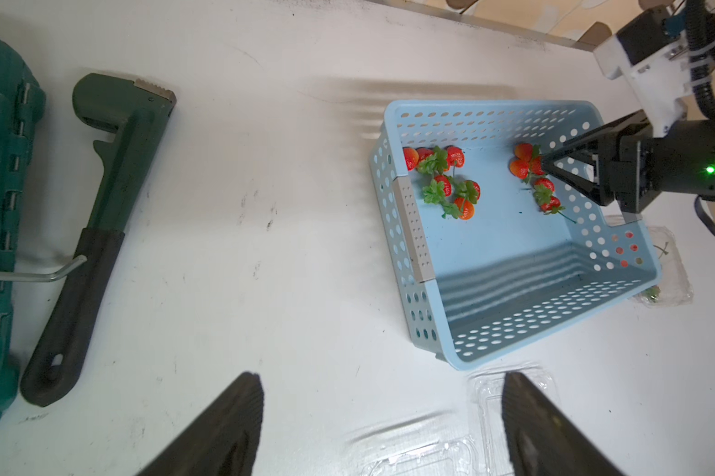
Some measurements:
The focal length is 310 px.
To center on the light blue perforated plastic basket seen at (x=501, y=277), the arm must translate right.
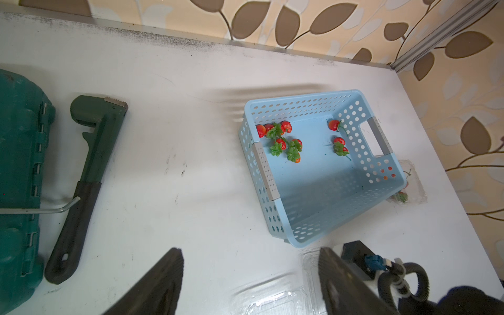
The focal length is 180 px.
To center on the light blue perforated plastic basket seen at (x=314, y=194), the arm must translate right.
